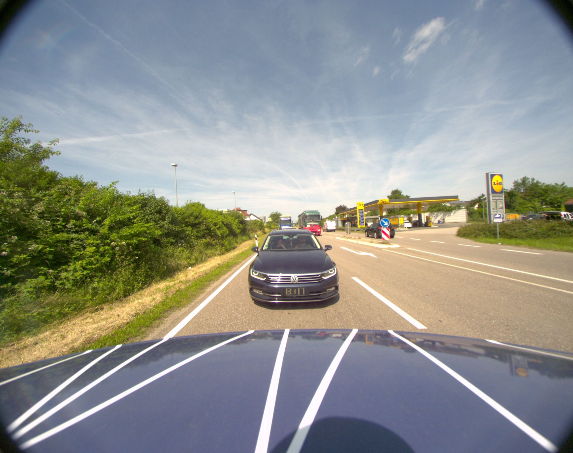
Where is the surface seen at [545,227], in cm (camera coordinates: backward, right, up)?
(-1293, 1657, 6)

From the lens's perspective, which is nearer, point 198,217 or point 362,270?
point 362,270

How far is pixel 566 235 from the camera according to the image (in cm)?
1195

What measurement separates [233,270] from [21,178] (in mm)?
7250

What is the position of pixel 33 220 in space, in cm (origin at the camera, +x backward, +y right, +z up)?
(-547, -691, 22)

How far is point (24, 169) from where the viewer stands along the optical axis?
694 cm

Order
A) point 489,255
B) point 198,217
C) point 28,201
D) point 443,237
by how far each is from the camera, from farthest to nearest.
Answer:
point 443,237, point 198,217, point 489,255, point 28,201

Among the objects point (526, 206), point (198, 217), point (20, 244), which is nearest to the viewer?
point (20, 244)

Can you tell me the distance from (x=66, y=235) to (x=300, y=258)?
7.21 meters

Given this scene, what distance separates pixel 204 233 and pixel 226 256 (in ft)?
8.61

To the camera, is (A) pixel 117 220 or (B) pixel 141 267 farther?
(B) pixel 141 267

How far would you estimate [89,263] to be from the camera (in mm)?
6118

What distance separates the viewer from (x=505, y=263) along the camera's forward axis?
7729mm

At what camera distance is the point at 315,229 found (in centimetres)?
3022

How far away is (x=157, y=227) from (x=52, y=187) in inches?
147

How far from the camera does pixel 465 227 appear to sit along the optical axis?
2028 cm

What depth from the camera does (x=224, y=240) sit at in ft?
57.0

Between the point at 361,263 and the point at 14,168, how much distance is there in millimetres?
12359

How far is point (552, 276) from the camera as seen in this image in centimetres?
582

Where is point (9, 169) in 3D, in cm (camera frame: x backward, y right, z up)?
(-648, -897, 190)

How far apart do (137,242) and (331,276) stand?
7028 mm

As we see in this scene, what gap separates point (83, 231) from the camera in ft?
20.2
